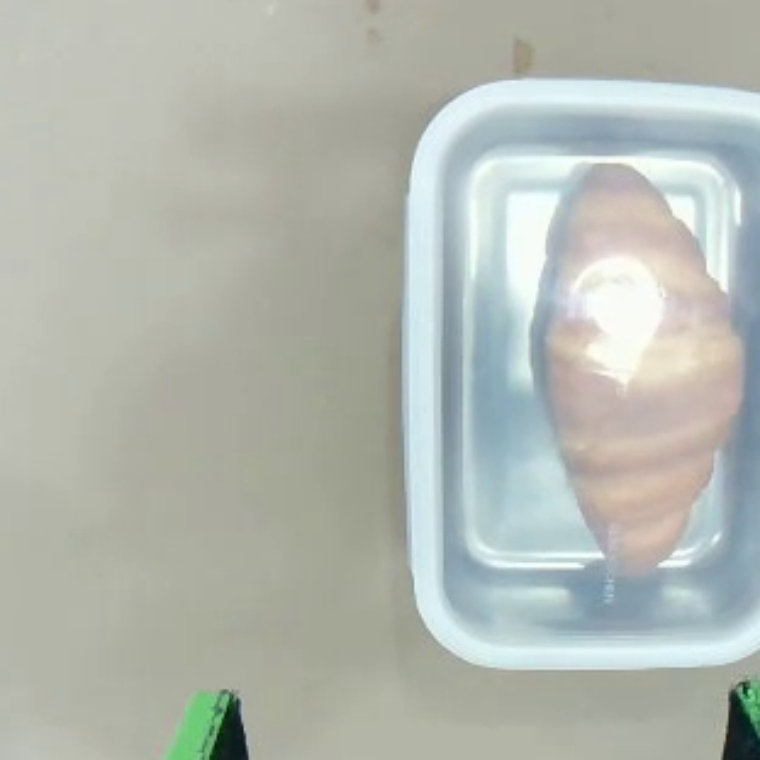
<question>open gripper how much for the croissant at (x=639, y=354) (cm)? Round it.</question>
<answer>roughly 7 centimetres</answer>
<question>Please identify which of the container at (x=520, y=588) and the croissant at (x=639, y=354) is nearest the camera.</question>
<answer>Looks like the croissant.</answer>
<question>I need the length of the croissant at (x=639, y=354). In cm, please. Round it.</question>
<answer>It comes to about 13 centimetres.</answer>
